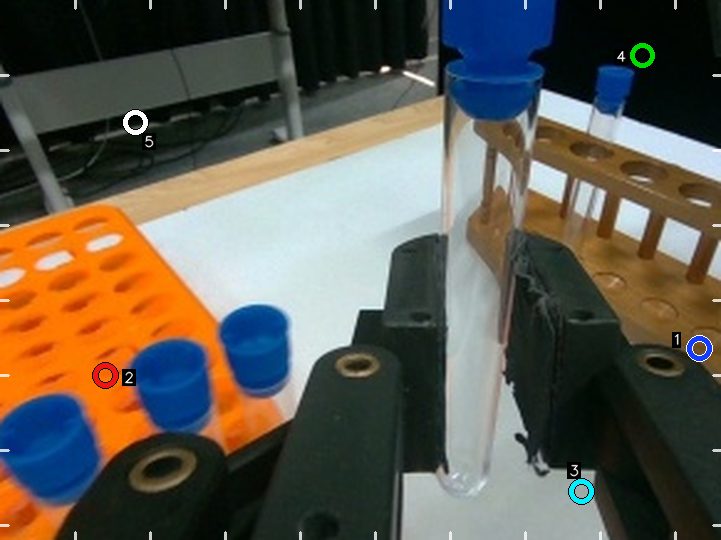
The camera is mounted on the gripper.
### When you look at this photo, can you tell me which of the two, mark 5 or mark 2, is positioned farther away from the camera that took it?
Mark 5.

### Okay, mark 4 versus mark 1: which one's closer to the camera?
Mark 1.

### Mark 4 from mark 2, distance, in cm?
110.1 cm.

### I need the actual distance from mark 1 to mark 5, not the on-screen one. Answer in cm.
214.9 cm.

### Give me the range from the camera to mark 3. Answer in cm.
21.0 cm.

